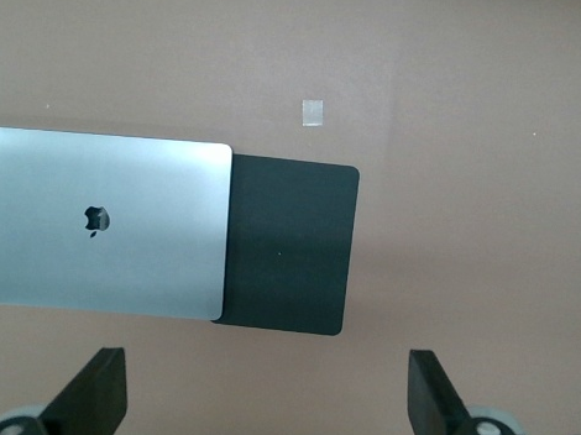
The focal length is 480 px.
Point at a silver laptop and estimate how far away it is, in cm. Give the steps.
Position in the image: (92, 223)
Edges: (92, 309), (105, 137)
Apparent size = sqrt((105 - 92)^2 + (309 - 137)^2) = 172 px
Physical size ≈ 20.6 cm
Depth = focal length * physical size / apparent size = 480 * 20.6 / 172 = 57.5 cm
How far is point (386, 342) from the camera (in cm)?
58.2
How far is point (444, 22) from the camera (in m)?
0.557
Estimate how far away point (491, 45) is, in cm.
55.9
